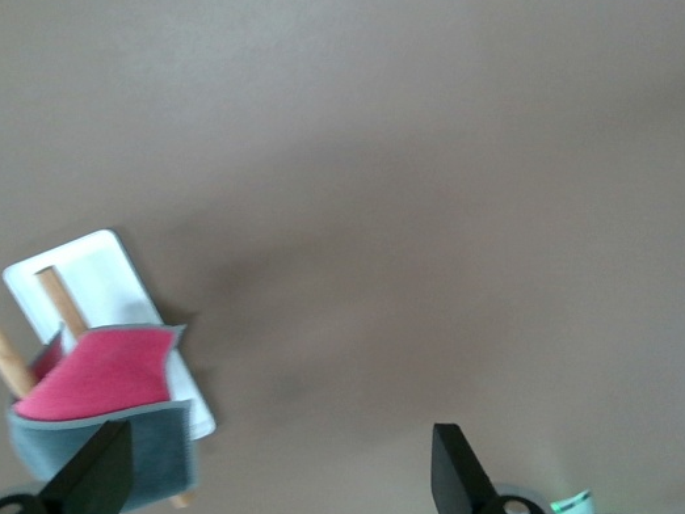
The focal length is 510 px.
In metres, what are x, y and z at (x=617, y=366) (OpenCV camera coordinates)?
(0.330, 0.131, 0.630)

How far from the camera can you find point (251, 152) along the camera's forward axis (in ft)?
1.54

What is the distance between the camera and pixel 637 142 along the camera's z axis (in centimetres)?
54.1

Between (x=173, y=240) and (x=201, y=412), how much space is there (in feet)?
0.62

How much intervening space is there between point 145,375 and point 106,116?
0.23 meters

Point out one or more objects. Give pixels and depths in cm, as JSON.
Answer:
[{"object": "towel", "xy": [103, 374], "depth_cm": 36.4}]

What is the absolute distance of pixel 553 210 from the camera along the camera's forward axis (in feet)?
1.79

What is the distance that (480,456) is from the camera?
63.3cm

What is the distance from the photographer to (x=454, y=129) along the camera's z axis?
499mm

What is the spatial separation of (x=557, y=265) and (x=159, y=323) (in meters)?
0.43

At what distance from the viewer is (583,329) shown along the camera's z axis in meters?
0.60

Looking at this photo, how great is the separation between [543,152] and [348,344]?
0.931 feet

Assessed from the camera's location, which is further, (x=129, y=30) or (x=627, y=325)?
(x=627, y=325)

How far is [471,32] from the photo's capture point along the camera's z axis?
1.551ft

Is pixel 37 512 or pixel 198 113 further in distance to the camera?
pixel 198 113

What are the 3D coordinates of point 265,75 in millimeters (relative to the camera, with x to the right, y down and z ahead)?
(-69, -164, 449)

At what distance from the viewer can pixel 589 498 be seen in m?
0.69
